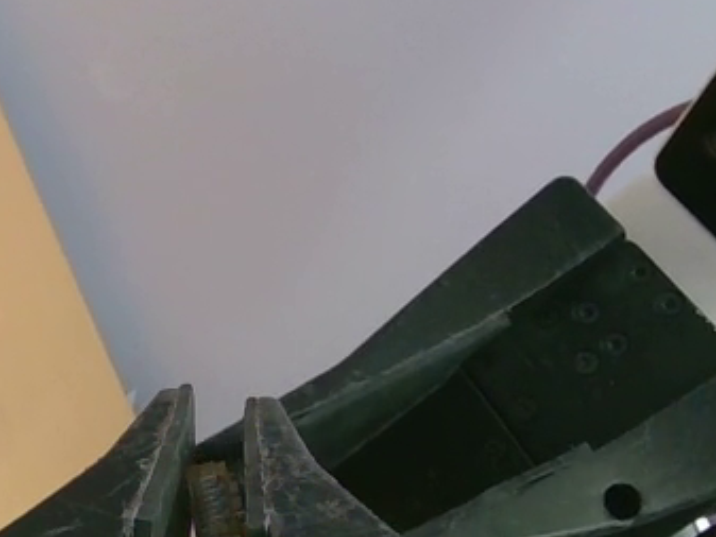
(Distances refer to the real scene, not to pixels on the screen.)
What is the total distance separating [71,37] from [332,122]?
0.814ft

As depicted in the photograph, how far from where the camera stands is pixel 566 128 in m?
0.742

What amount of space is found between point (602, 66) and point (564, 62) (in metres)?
0.031

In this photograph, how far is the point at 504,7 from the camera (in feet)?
2.363

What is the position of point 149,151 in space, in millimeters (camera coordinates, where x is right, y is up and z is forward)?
(-193, 108, 757)

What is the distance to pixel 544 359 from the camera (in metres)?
0.202

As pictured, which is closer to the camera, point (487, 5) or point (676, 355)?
point (676, 355)

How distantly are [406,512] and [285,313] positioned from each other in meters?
0.591

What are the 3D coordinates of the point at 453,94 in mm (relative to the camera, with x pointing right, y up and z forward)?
(80, 148, 738)

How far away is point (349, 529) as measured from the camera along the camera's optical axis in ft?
0.275

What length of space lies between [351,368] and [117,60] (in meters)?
0.637

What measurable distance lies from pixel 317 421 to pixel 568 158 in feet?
2.039

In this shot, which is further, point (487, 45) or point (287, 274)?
point (287, 274)

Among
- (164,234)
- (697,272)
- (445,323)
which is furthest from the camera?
(164,234)

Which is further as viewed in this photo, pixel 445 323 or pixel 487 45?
pixel 487 45

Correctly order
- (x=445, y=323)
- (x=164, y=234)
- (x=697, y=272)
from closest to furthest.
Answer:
(x=445, y=323)
(x=697, y=272)
(x=164, y=234)

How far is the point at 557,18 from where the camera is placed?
2.365 feet

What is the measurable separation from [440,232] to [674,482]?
598 mm

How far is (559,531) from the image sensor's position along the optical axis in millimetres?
167

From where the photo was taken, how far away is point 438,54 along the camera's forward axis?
2.397ft

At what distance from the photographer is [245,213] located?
769mm

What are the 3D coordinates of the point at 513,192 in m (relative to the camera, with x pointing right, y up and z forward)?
(0.133, 0.066, 0.757)

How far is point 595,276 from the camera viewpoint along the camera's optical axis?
20.4 cm
